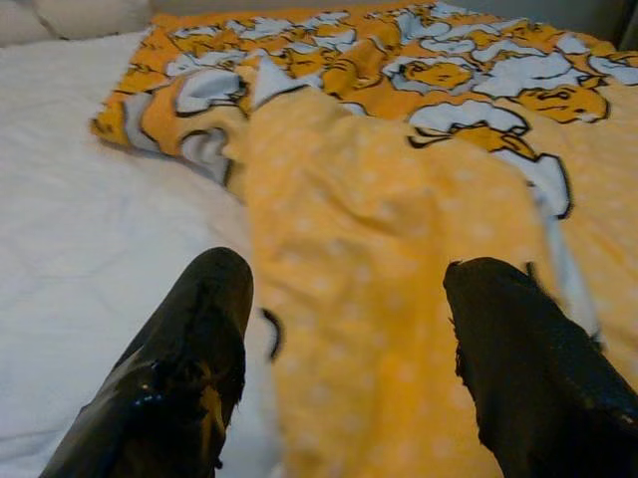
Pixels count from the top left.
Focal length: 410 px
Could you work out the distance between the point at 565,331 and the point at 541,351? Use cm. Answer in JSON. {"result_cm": 0.7}
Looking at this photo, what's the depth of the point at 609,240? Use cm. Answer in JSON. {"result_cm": 31.3}
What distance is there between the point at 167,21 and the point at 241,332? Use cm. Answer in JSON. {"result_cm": 118.5}
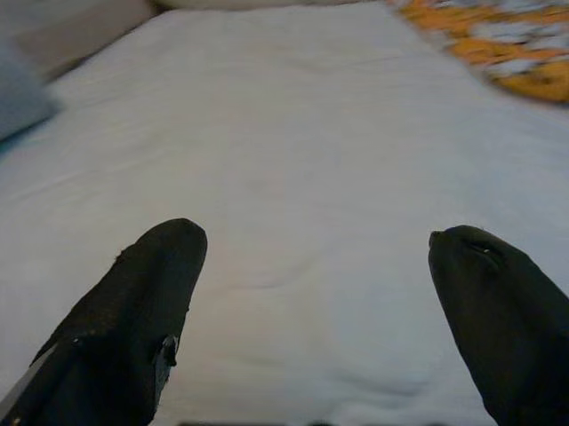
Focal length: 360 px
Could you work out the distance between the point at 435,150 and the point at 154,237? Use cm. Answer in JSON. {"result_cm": 41.4}
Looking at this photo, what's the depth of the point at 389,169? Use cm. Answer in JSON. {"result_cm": 40.8}
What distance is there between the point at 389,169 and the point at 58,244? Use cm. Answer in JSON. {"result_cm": 34.4}
